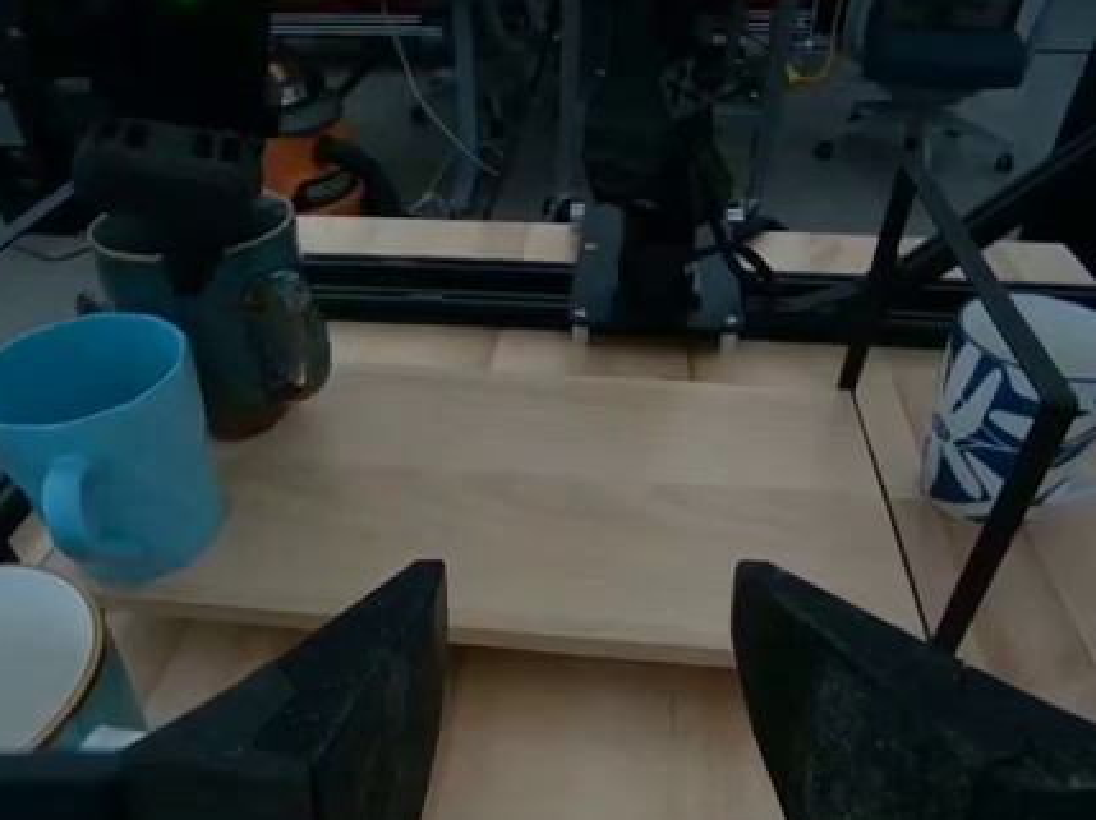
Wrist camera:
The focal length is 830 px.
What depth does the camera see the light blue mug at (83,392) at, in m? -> 0.373 m from the camera.
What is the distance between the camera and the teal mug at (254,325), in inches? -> About 15.3 in from the camera.
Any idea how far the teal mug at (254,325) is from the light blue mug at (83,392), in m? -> Roughly 0.081 m in a straight line.
